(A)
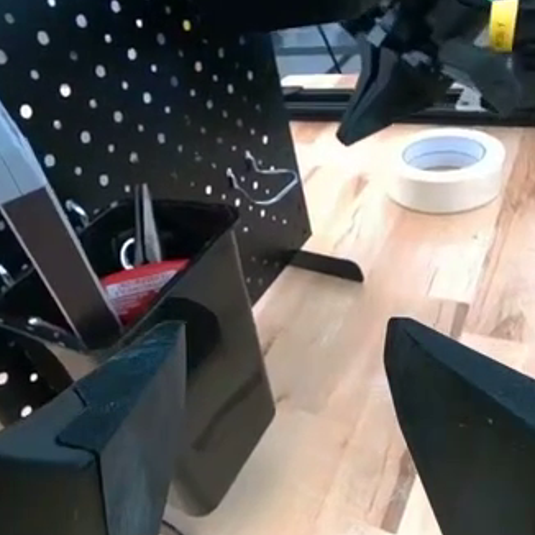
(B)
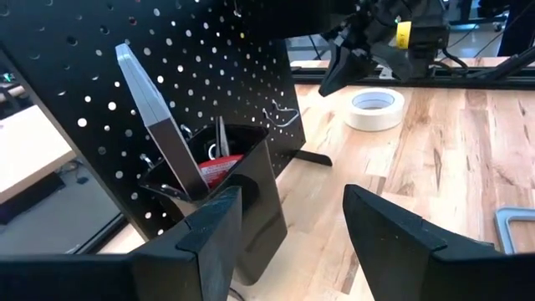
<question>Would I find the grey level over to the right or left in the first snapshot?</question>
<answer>left</answer>
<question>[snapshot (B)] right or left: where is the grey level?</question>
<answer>left</answer>
